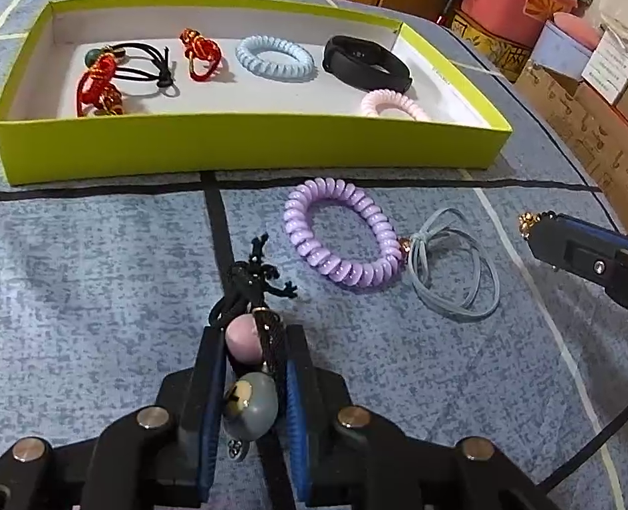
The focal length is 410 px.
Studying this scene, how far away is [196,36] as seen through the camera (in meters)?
0.225

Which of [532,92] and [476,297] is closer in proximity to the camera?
[476,297]

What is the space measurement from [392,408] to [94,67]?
0.193 m

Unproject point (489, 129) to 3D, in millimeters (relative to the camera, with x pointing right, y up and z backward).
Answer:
(104, 70, -215)

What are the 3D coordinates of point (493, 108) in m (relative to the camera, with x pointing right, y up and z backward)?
(0.120, 0.092, -0.238)

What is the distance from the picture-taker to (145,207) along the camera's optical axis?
0.152 m

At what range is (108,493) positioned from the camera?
0.052 meters

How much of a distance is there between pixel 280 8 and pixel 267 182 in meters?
0.166

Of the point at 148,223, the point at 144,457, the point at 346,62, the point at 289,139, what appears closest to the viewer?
the point at 144,457

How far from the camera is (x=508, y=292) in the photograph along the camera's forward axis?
18.6 cm

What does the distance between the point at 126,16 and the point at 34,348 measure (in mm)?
224

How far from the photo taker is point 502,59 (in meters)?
0.958

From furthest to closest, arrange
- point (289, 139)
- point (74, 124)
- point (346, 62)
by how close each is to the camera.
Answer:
1. point (346, 62)
2. point (289, 139)
3. point (74, 124)

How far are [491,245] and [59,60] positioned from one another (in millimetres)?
276

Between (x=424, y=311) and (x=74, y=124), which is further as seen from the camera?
(x=424, y=311)

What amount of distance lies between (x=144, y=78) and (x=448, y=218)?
0.176 metres

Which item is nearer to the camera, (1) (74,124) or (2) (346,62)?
(1) (74,124)

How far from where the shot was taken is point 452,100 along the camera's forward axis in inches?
10.60

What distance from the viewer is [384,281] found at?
163 mm

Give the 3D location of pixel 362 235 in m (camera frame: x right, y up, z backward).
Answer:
(0.021, 0.008, -0.177)

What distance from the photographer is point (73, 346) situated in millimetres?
112

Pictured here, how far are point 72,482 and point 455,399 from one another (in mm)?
130

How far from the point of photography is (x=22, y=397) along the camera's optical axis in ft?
0.317
